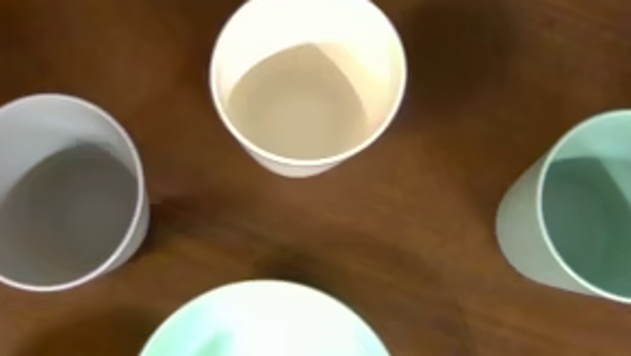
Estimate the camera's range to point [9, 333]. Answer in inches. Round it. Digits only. 13
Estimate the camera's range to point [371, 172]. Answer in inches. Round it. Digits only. 14
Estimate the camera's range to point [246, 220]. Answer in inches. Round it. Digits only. 14
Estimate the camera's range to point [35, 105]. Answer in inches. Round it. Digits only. 11
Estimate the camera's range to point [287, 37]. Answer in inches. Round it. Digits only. 13
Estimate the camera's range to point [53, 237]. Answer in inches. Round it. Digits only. 14
